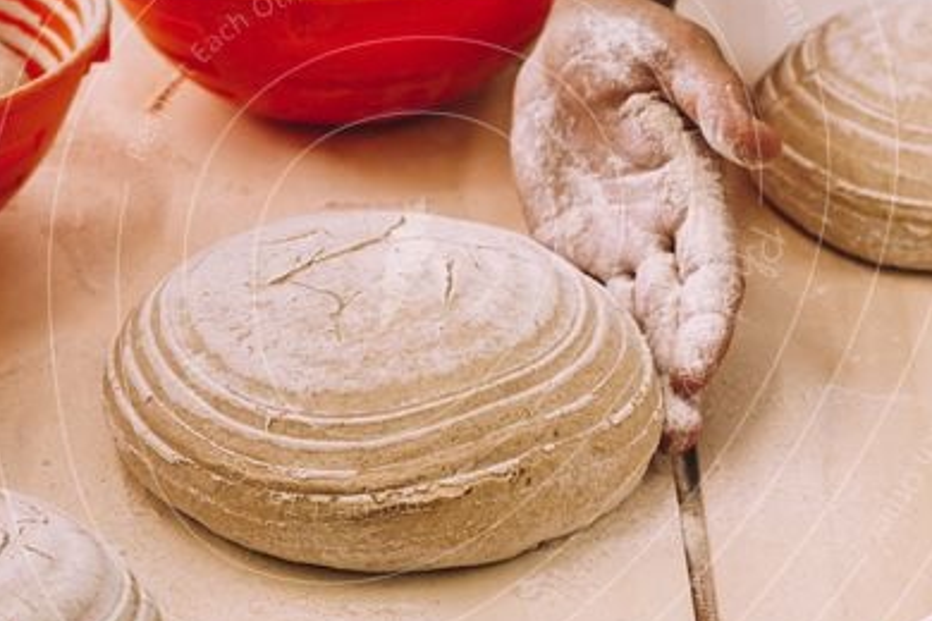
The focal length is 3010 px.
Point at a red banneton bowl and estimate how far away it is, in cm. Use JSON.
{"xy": [333, 20], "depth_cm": 132.7}
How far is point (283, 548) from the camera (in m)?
1.15
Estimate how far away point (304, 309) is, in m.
1.18
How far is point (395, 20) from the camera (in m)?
1.33
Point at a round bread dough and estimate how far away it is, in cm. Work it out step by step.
Pixel: (385, 392)
Edge pixels: (108, 378), (658, 407)
Apparent size = √((658 − 108)² + (407 − 378)²) = 551 px
Physical size ≈ 21.3 cm
Depth = focal length × physical size / apparent size = 3010 × 21.3 / 551 = 116.4 cm
